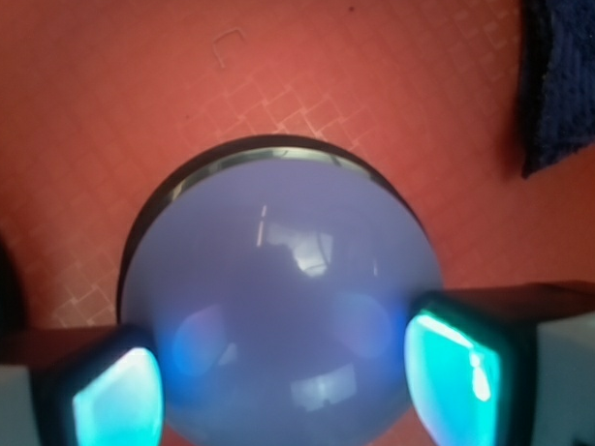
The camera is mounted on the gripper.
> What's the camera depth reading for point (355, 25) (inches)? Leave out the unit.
3.6
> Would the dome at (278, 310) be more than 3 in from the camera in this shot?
No.
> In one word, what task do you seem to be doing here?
Grasping
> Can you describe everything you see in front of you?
A glossy, rounded bluish-purple object with a shiny rim along its top edge takes up the middle of the view, resting on a reddish, textured surface. My two gripper fingers reach in from the lower left and lower right, their tips glowing blue-green and reflecting in the object. Part of a dark blue, fabric-like item shows in the upper right corner, and something dark is at the left edge.
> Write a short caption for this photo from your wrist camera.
A shiny, rounded bluish-purple object sits between two glowing gripper fingertips on a reddish surface.
